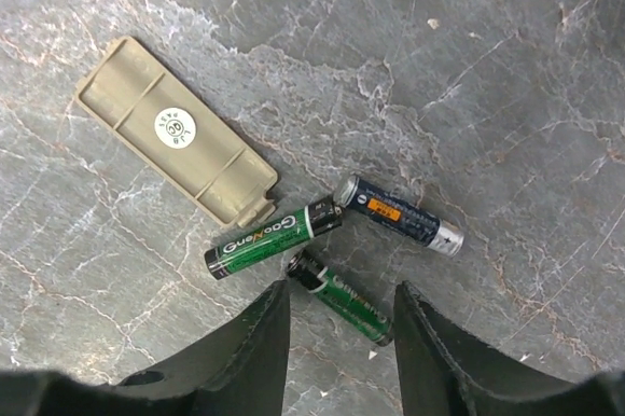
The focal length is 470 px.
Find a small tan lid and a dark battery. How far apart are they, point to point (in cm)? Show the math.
Small tan lid: pixel (132, 94), depth ≈ 12.8 cm
Dark battery: pixel (360, 196), depth ≈ 13.5 cm
Difference in the image plane ≈ 6.9 cm
Depth difference = 13.5 - 12.8 = 0.7 cm
Total distance = √(difference in the image plane² + depth difference²) = √(6.9² + 0.7²) = 6.9 cm
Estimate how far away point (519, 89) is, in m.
0.138
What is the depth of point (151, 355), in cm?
16.0
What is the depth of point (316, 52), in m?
0.129
